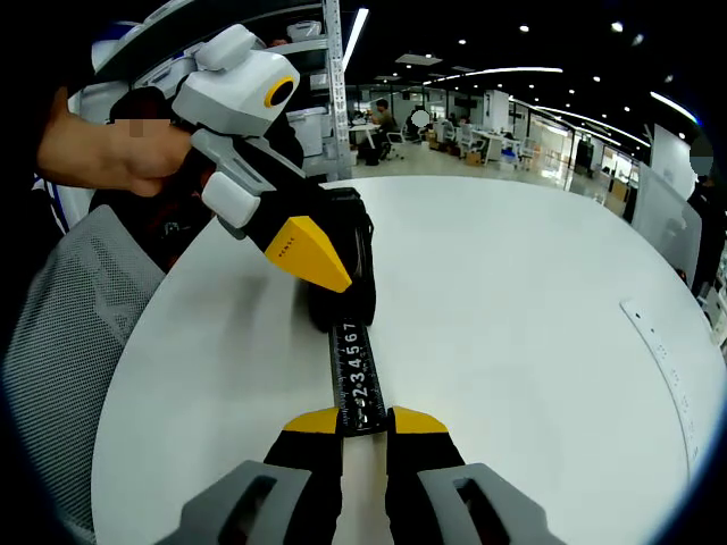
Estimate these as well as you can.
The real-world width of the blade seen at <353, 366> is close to 0.023 metres.
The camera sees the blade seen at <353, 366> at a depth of 0.134 metres.
